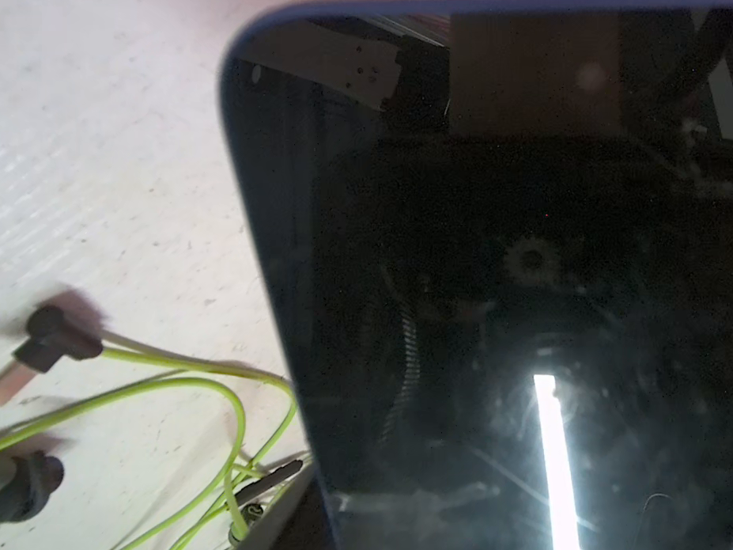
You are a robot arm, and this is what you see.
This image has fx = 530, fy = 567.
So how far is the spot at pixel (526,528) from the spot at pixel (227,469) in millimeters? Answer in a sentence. My estimate is 192 millimeters.
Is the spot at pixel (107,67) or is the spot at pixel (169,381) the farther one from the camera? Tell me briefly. The spot at pixel (169,381), by depth.
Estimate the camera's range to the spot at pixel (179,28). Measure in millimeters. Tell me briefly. About 108 millimeters from the camera.
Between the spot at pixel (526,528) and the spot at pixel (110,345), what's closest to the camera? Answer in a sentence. The spot at pixel (526,528) is closest.
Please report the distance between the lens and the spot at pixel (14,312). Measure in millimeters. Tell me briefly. Maybe 146 millimeters.
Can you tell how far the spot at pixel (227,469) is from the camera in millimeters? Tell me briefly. Close to 267 millimeters.
